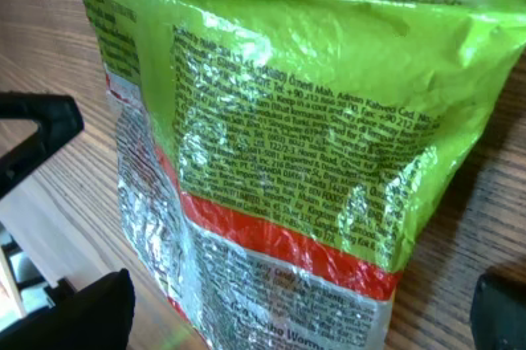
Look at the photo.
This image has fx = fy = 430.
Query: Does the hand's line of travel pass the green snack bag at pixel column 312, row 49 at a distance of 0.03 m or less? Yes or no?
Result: No.
